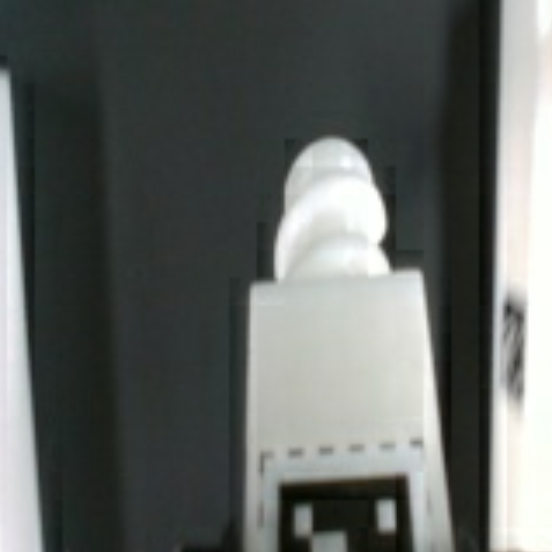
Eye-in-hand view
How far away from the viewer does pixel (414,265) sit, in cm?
21.1
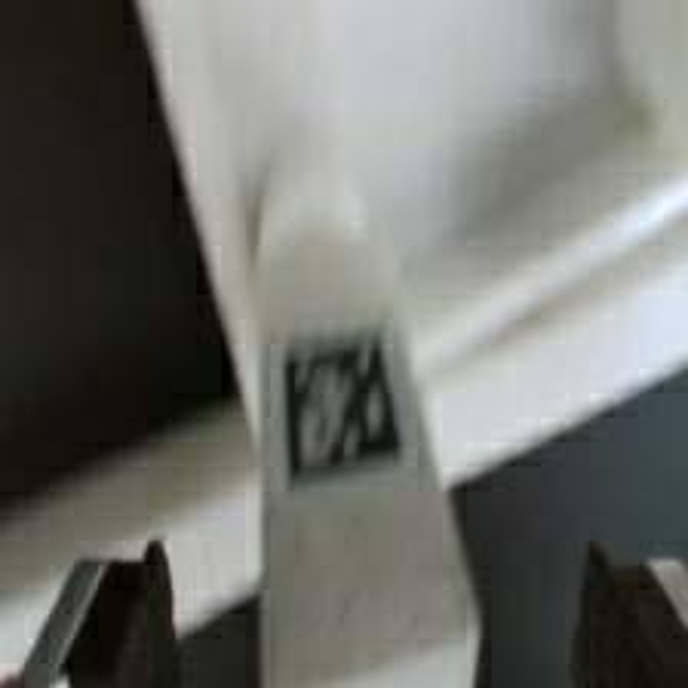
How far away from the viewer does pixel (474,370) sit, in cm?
15.0
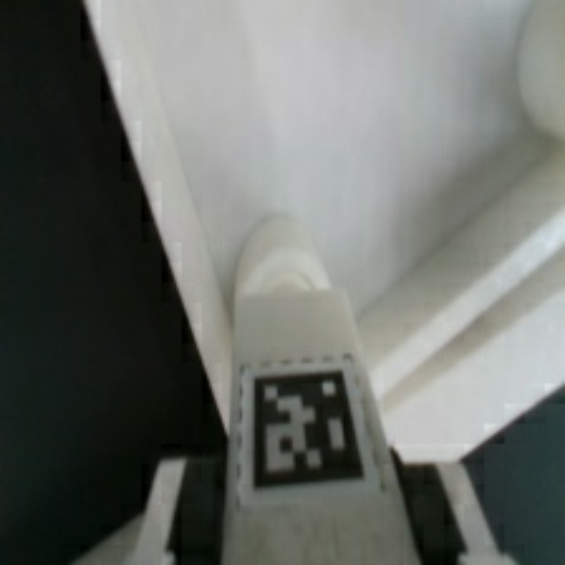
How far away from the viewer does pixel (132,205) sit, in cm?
14.4
